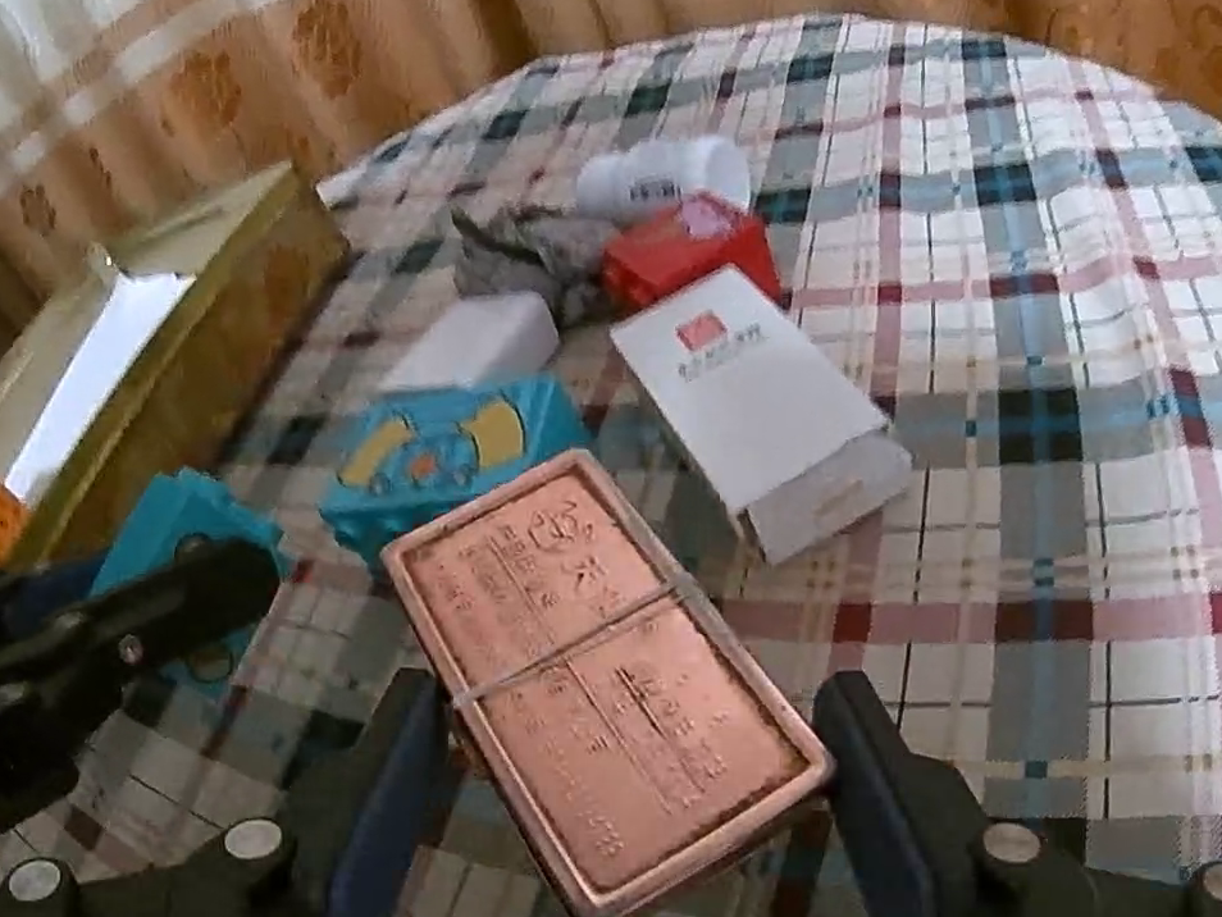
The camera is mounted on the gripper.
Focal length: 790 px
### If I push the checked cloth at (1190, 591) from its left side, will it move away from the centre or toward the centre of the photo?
Away from the centre.

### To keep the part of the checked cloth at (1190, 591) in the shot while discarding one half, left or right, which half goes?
Left.

